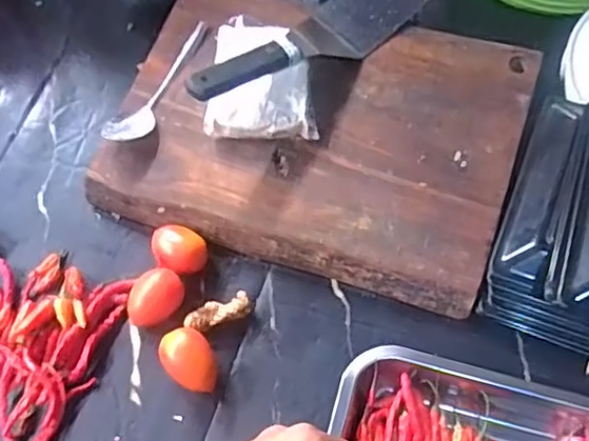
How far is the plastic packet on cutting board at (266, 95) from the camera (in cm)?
58.9
